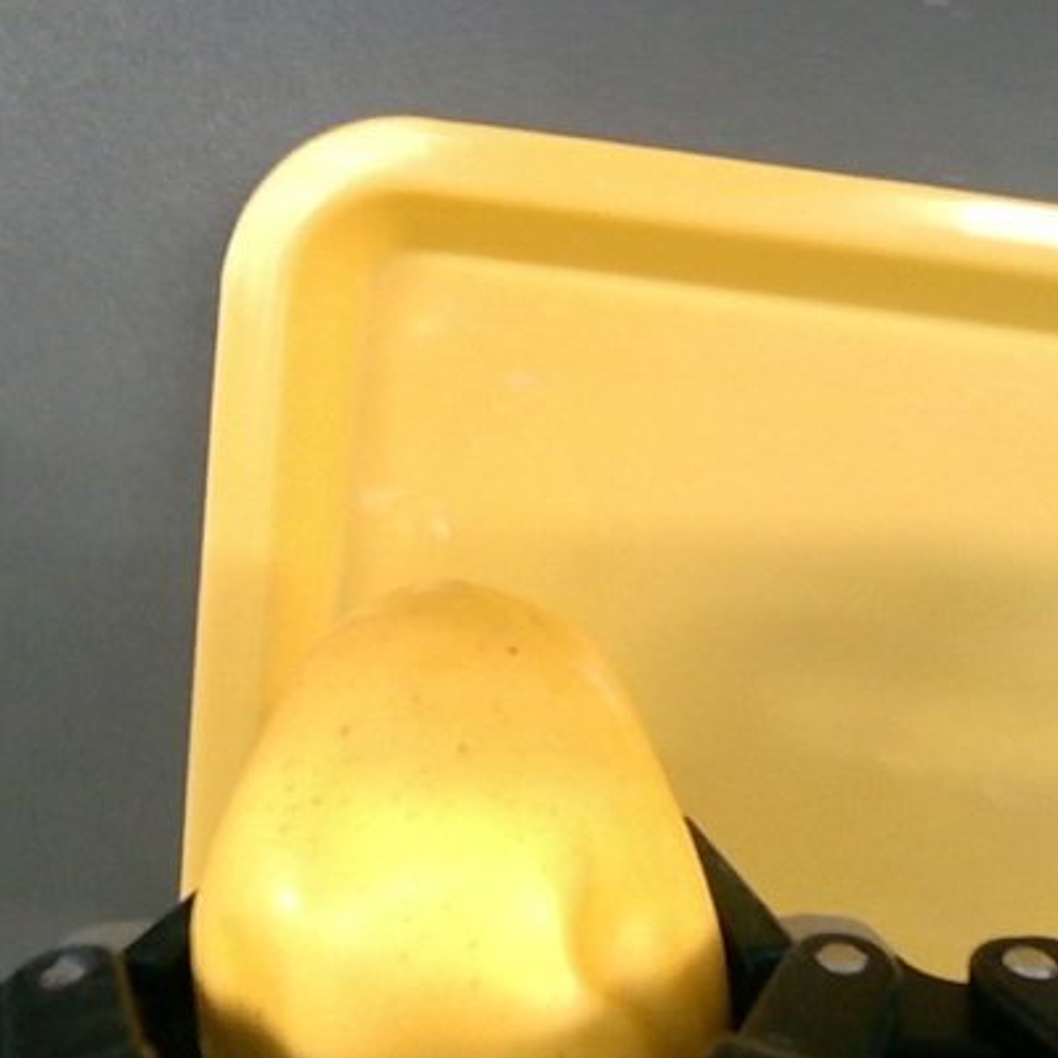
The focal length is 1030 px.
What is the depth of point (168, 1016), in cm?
11.0
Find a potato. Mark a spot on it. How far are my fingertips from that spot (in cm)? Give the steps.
Where the fingertips would meet: at (489, 898), depth ≈ 16.4 cm
Potato: at (452, 884), depth ≈ 10.6 cm
Ahead = object depth − fingertip depth = 10.6 − 16.4 = -5.8 cm
Right of the fingertips ≈ 0.0 cm
Down from the fingertips ≈ -2.3 cm
Distance = √(ahead² + right² + down²) = √((-5.8)² + 0.0² + (-2.3)²) = 6.2 cm
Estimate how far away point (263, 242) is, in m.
0.209
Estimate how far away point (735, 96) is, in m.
0.235
